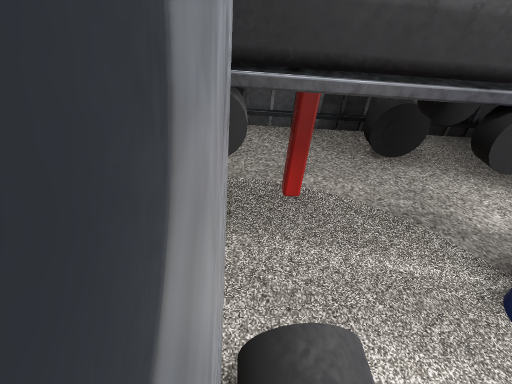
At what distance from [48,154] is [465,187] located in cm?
380.4

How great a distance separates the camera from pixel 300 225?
97.60 inches

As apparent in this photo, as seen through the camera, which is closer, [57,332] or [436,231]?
[57,332]

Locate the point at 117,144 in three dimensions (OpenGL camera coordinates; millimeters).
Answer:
(-78, 27, -171)

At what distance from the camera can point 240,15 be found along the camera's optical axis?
4.565ft

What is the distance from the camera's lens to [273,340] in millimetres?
1254

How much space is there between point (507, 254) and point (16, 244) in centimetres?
314.2

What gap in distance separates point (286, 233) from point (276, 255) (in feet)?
0.825

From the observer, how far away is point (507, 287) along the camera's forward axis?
84.10 inches

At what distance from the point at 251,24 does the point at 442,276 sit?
2081 mm

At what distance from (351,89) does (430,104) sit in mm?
1216

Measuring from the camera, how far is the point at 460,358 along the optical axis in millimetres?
1699

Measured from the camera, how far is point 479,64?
1578 mm

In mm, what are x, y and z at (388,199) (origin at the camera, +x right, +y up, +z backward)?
(1258, -71, -2876)

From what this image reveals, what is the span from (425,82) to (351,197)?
1.379m

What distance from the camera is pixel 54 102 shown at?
0.357ft

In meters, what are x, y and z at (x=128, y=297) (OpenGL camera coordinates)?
(-0.084, -0.070, -0.200)

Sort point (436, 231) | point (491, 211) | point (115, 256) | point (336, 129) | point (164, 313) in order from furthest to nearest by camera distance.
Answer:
1. point (336, 129)
2. point (491, 211)
3. point (436, 231)
4. point (115, 256)
5. point (164, 313)

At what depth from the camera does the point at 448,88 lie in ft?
5.317

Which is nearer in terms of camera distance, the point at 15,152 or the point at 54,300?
the point at 15,152

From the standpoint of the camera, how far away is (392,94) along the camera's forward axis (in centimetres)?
162.4

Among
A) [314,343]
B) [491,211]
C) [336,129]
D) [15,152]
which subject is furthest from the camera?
[336,129]

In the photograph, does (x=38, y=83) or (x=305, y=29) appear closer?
(x=38, y=83)
